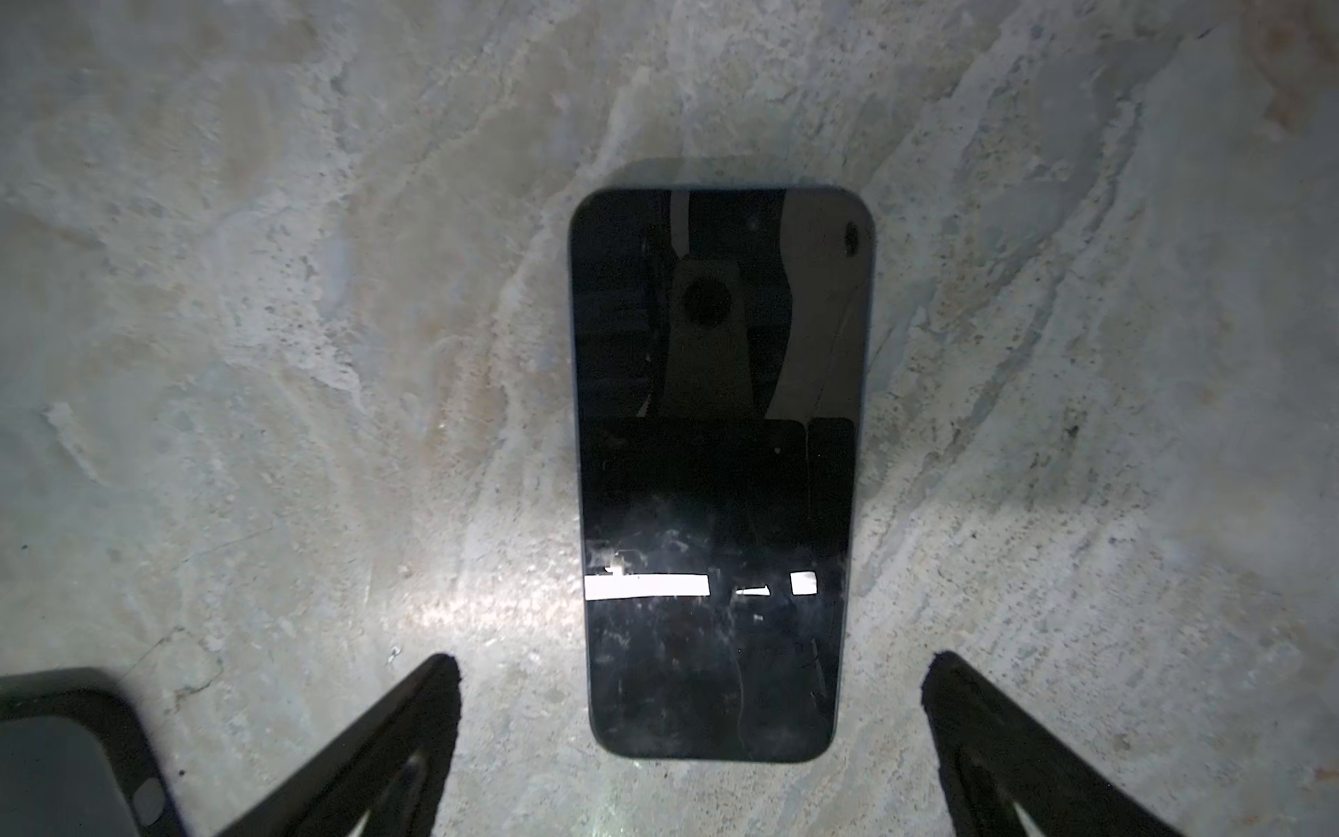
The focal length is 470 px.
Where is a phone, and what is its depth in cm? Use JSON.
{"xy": [718, 280], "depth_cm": 11.0}
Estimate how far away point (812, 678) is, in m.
0.130
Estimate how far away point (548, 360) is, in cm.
12.4
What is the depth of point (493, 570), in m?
0.135
